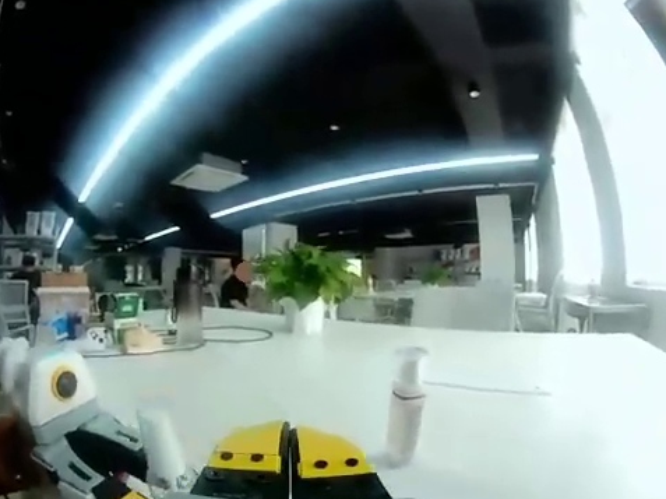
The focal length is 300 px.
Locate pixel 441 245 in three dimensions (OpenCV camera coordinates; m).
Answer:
(2.184, -0.121, 5.686)

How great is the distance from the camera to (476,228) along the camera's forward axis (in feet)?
18.158

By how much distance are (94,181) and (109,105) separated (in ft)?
6.022

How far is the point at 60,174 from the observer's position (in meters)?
2.983

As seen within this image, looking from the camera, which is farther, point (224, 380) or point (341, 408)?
point (224, 380)

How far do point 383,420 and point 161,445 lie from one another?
312 millimetres

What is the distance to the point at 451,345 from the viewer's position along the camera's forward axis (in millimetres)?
797

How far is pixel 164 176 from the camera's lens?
3.855 metres

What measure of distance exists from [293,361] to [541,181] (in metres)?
5.346

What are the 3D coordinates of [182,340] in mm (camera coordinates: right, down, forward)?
(-424, 251, 732)

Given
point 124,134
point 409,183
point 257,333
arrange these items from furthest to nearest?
1. point 409,183
2. point 124,134
3. point 257,333

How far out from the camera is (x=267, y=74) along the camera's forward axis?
91.87 inches

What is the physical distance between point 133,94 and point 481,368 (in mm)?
3340

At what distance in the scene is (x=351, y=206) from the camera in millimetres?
5774

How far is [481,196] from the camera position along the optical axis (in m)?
5.253

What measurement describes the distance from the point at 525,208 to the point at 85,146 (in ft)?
24.653

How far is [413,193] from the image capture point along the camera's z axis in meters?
5.137

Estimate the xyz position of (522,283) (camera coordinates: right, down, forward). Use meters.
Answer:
(3.773, 0.537, 4.983)

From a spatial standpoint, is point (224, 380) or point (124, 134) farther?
point (124, 134)

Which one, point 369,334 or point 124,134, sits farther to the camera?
point 124,134

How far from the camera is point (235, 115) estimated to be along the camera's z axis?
286.3 cm

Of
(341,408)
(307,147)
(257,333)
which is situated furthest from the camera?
(307,147)

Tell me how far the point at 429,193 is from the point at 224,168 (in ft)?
11.456
